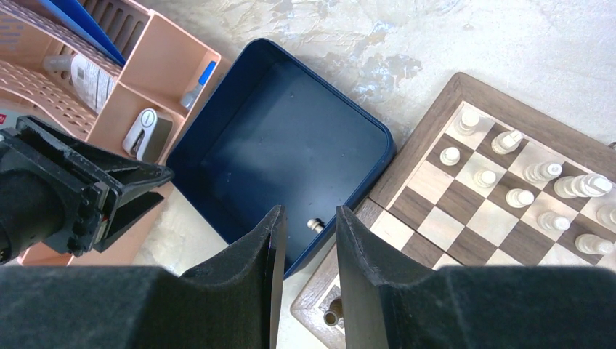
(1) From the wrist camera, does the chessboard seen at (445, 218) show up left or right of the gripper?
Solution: right
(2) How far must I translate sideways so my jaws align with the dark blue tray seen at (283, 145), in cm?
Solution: left: 3.3
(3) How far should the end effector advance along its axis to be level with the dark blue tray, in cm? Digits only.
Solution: 17.4
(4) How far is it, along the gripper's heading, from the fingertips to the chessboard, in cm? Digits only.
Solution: 6.7
